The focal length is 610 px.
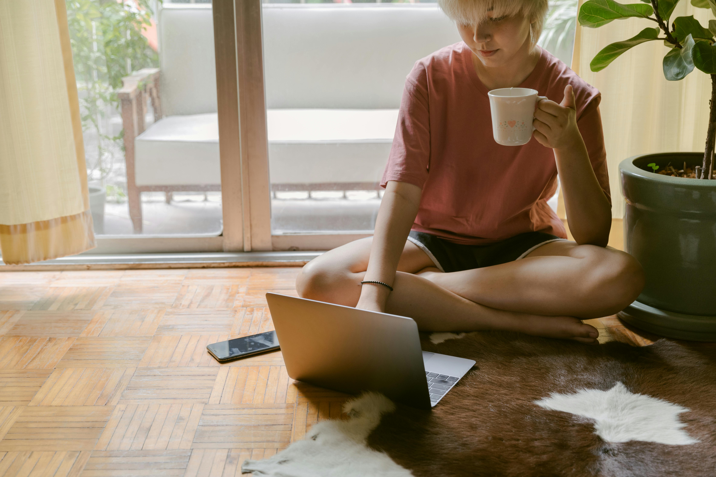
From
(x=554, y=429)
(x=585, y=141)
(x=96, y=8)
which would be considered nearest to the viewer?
(x=554, y=429)

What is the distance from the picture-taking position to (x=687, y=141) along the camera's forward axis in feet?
5.92

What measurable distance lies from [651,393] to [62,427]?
1.12 metres

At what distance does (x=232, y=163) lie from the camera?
1965mm

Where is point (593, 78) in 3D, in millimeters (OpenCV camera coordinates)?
(677, -461, 1761)

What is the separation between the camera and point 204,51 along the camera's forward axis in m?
1.87

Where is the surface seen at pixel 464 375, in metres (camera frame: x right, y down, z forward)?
(0.22, 0.28, 1.25)

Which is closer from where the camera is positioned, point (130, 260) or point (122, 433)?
point (122, 433)

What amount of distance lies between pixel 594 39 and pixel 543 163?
0.54 meters

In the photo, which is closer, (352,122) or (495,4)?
(495,4)

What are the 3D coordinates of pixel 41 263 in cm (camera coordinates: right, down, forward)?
(-101, 8, 196)

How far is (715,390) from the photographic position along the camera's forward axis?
1.20 meters

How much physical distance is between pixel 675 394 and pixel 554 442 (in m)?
0.33

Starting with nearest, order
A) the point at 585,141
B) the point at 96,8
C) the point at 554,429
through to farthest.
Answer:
the point at 554,429, the point at 585,141, the point at 96,8

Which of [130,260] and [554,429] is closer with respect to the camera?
[554,429]

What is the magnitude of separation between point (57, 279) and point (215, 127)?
67cm

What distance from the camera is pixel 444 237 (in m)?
1.53

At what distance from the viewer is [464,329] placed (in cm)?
143

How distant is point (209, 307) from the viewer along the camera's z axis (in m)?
1.68

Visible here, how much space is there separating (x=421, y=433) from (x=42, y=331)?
1.03 m

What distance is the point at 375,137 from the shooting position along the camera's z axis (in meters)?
1.98

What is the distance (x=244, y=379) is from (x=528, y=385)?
588 millimetres

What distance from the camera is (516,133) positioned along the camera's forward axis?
3.77 ft
